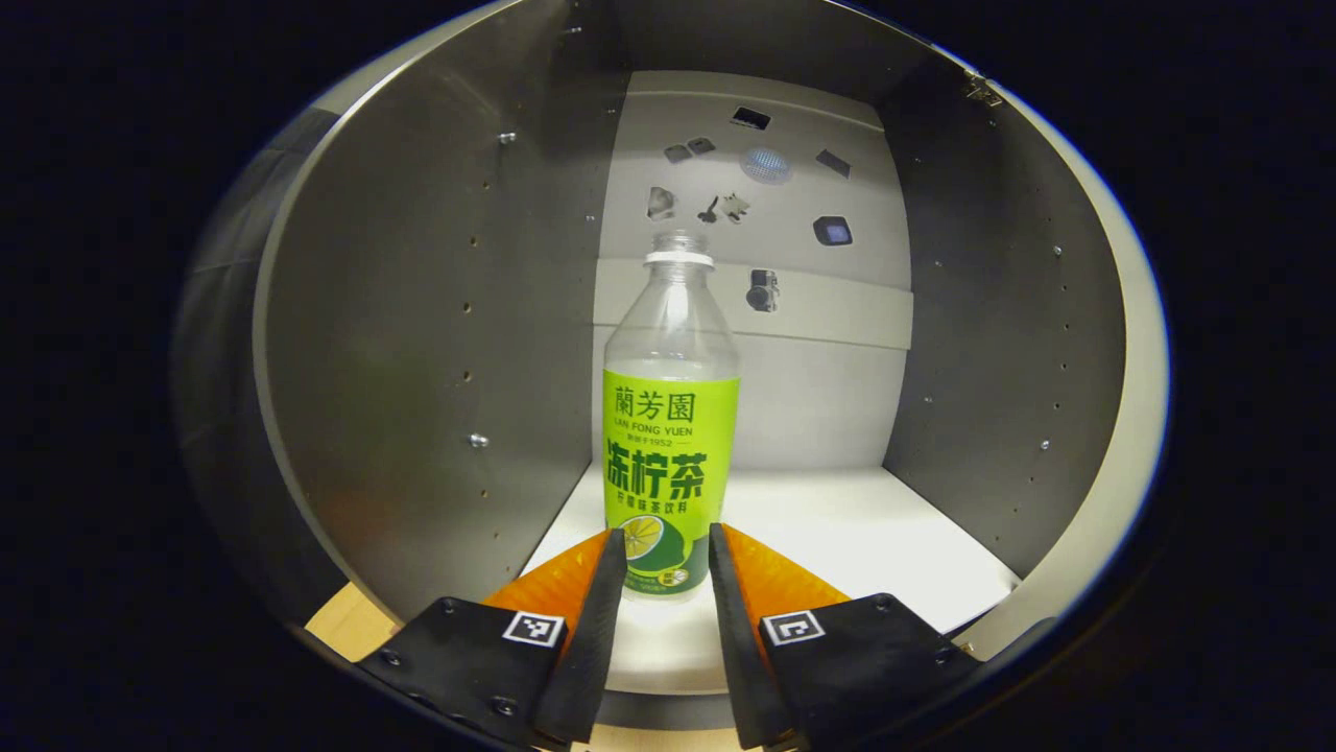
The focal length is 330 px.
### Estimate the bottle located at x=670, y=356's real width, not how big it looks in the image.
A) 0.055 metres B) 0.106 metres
A

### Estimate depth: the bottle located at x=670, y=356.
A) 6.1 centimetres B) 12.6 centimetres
B

